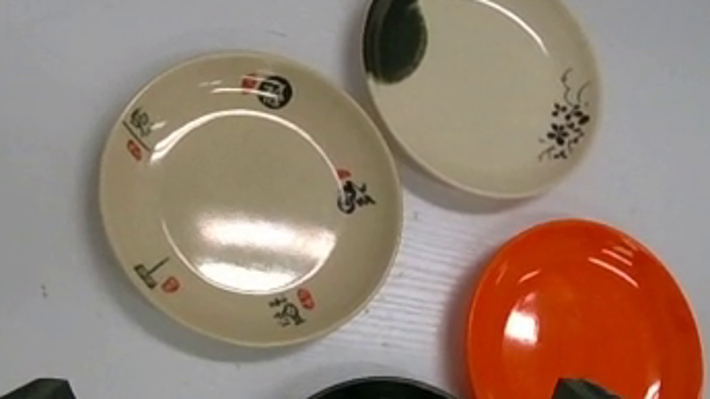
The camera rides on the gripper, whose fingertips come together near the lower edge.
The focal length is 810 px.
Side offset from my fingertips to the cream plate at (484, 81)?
Right 3.5 inches.

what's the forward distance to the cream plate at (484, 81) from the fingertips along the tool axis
12.4 inches.

